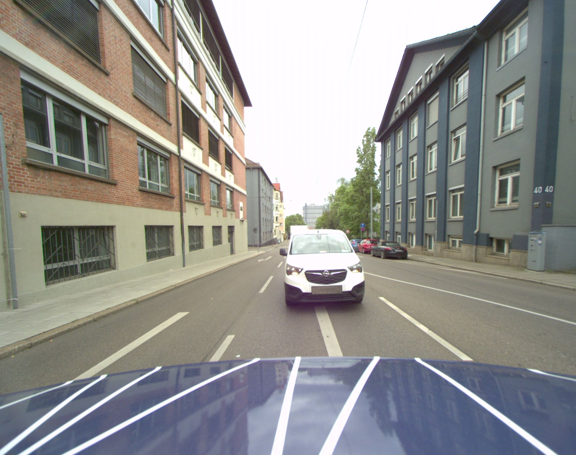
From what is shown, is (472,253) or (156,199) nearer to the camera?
(156,199)

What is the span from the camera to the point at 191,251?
47.5 ft

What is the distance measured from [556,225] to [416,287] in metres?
7.79

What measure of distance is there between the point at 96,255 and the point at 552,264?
683 inches

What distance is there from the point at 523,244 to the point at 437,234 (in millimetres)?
6664

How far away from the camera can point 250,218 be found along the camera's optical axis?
133ft

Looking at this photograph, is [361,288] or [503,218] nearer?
[361,288]

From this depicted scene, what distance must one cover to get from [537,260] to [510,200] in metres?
3.77

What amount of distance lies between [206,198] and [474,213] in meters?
17.1

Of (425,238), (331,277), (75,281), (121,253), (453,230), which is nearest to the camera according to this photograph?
(331,277)

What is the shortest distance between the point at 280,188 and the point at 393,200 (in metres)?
54.9

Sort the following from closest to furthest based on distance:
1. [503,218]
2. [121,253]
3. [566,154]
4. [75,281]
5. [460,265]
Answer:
[75,281], [121,253], [566,154], [503,218], [460,265]

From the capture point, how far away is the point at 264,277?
10364 millimetres

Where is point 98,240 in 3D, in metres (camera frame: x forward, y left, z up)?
(8.34, 6.51, -0.47)

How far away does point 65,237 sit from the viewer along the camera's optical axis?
6.84m

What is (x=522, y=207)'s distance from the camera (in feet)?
34.1

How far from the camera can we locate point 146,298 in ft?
22.8

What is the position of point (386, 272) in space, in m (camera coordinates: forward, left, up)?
(10.61, -4.65, -2.12)

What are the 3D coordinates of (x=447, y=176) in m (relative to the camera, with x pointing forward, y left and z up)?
(15.99, -11.17, 3.52)

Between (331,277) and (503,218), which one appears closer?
(331,277)

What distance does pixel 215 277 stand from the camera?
1104 cm

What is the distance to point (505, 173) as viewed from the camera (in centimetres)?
1295

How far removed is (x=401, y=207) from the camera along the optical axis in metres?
23.9
